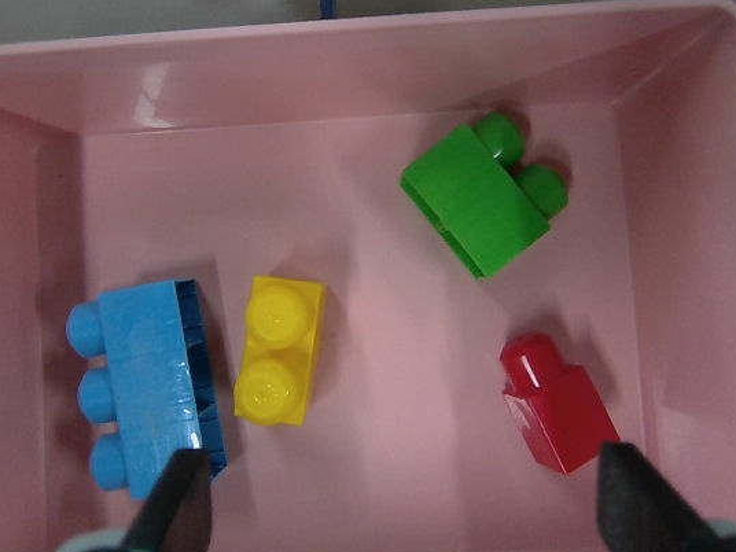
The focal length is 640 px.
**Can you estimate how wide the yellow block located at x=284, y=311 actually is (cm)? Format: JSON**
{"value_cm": 3.2}

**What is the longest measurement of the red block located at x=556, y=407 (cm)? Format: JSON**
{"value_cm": 6.2}

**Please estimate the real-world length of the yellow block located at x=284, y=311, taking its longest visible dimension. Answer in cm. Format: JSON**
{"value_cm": 6.3}

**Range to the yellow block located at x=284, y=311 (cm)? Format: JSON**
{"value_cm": 27.3}

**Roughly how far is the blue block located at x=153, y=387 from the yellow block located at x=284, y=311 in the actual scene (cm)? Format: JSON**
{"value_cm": 7.4}

